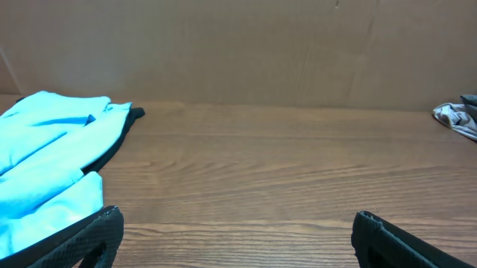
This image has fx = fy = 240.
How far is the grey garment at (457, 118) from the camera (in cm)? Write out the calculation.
Physical span ≈ 6.4 cm
Opposite edges: (452, 129), (464, 107)
Span in pixels = √((464 - 452)² + (129 - 107)²) = 25 px
Depth = focal length · physical span / span in pixels = 240 · 6.4 / 25 = 61.4 cm
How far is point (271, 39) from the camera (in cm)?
54.8
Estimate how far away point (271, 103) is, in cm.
63.5
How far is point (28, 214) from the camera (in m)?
0.28
